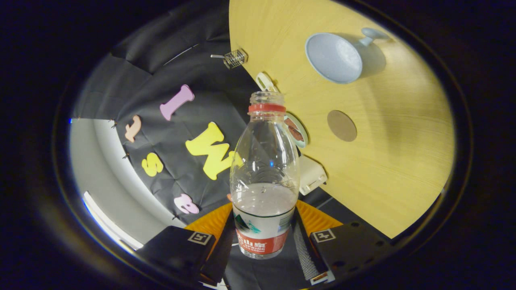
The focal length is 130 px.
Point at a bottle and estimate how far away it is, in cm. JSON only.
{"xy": [264, 175], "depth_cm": 9.1}
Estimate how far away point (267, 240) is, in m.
0.10
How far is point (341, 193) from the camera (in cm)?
57.7
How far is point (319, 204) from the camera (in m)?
0.93
